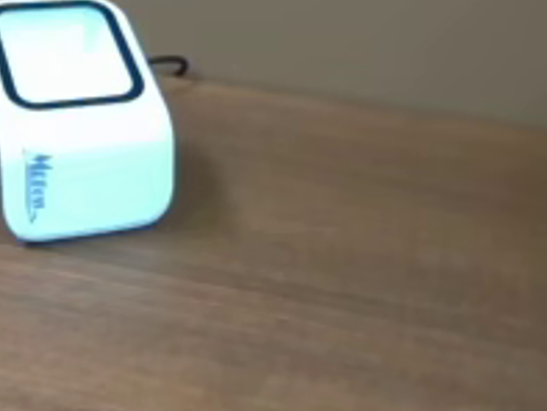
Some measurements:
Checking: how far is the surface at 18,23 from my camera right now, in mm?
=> 470 mm
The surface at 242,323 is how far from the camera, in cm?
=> 41.6 cm
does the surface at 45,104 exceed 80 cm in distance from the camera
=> no
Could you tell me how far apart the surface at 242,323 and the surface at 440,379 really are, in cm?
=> 8.8 cm
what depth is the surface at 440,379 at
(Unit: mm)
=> 403 mm
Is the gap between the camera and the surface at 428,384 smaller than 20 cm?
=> no
